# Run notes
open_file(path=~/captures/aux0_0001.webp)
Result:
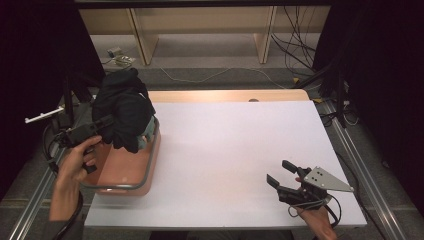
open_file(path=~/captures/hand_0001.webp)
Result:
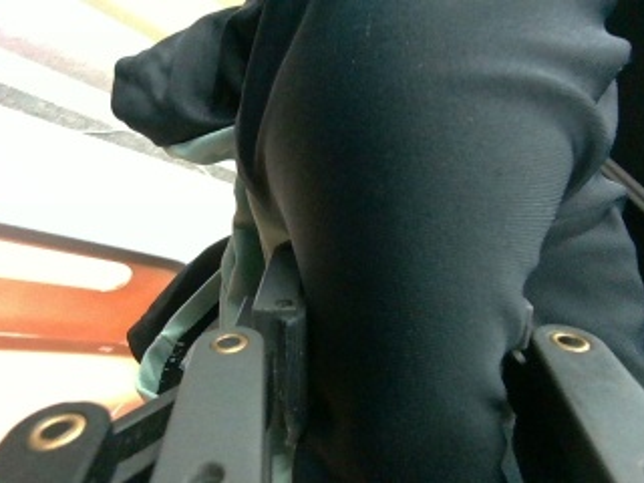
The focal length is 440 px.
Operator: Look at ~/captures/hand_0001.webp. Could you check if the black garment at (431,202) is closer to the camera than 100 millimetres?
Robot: Yes.
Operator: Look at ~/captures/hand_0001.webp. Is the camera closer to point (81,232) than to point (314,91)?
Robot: No.
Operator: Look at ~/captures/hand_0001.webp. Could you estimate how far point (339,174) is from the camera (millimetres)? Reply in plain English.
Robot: I'd estimate 70 millimetres.
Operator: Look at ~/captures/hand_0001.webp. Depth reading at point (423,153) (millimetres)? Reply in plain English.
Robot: Around 67 millimetres.
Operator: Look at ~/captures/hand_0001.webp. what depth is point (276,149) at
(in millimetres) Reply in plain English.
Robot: Roughly 79 millimetres.
